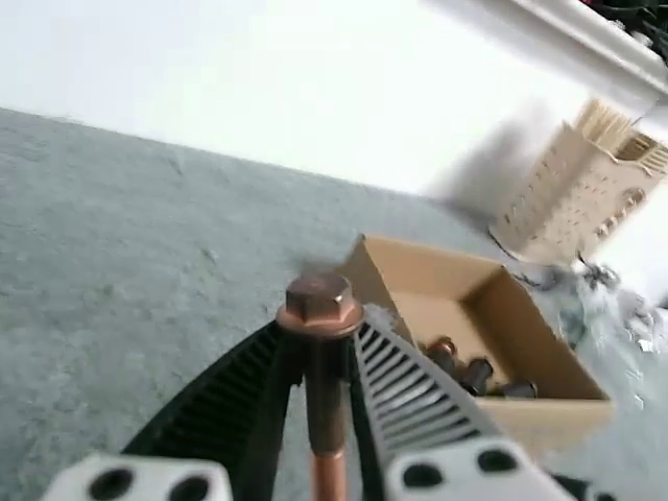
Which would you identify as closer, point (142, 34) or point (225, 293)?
point (225, 293)

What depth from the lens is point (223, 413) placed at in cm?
9.2

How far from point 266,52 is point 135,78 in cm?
11.4

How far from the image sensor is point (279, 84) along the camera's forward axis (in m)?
0.444

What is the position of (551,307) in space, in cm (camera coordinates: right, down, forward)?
(23.4, 6.0, 50.7)

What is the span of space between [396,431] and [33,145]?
0.365 metres

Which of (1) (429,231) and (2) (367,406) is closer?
(2) (367,406)

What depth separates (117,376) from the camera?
22.9 centimetres

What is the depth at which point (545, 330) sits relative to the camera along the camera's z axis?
0.389 m

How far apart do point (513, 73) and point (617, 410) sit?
0.370m

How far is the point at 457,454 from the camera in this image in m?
0.075

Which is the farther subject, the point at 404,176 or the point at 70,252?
the point at 404,176

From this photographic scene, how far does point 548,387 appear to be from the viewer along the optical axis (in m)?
0.369

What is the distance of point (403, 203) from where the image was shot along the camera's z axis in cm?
56.6

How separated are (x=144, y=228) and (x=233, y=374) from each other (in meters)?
0.252

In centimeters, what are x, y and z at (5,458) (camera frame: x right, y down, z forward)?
(-12.6, 8.0, 18.1)

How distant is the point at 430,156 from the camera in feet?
1.883

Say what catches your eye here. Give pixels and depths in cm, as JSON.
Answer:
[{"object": "copper-coloured bolt", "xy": [325, 401], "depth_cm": 12.4}]
